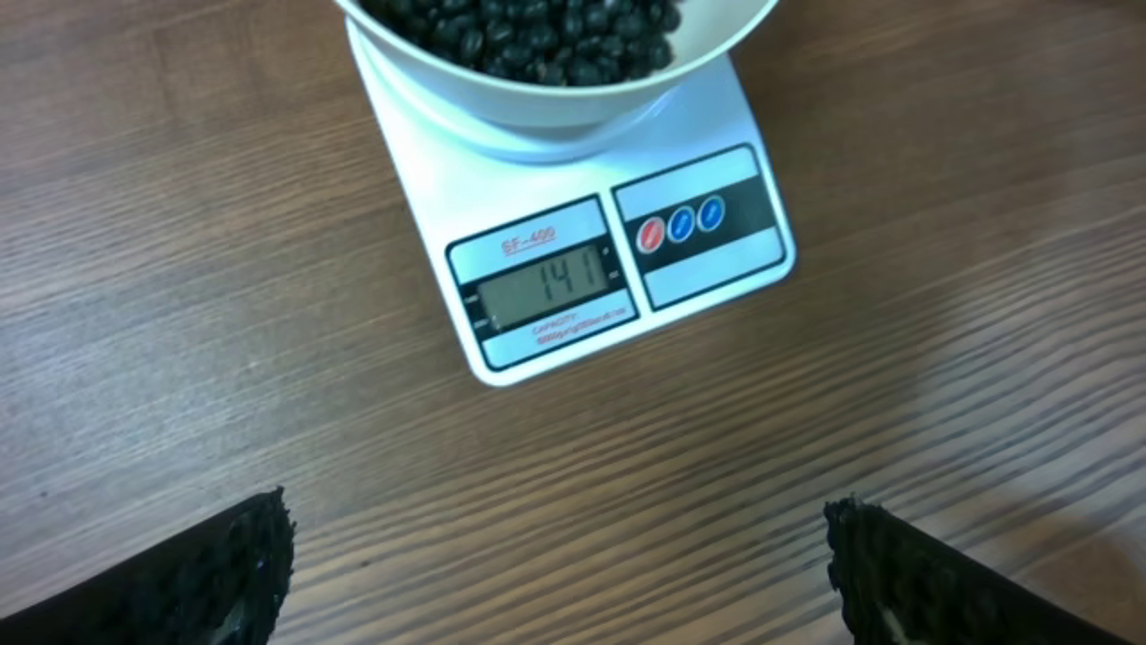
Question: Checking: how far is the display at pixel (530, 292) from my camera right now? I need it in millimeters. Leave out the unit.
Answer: 238

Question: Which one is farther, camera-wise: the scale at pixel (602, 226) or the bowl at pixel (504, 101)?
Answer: scale

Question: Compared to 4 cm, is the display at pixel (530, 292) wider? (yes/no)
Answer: No.

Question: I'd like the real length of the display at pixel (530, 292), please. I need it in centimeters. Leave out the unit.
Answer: 5.0

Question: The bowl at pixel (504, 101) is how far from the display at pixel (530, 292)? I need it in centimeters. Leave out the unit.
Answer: 8.7

